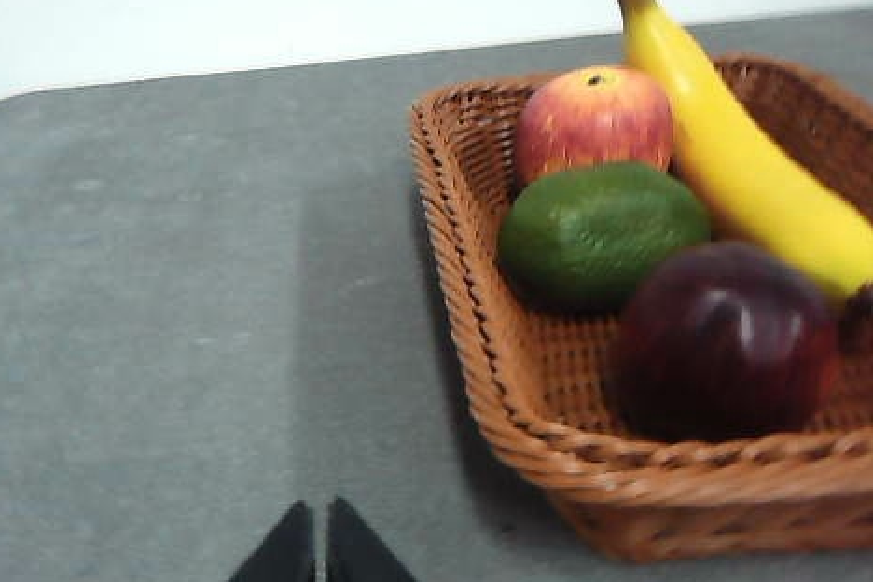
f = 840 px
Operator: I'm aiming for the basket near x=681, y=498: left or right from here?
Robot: Right.
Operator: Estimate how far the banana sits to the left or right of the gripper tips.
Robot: Right: 17.7 cm.
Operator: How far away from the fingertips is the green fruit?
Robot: 22.6 cm.
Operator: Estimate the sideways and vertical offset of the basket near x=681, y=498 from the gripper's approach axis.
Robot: Right: 8.3 cm / down: 3.7 cm.
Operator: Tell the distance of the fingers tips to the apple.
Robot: 28.5 cm.
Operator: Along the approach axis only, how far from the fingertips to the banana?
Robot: 25.4 cm.
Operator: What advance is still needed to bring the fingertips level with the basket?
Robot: 6.6 cm.
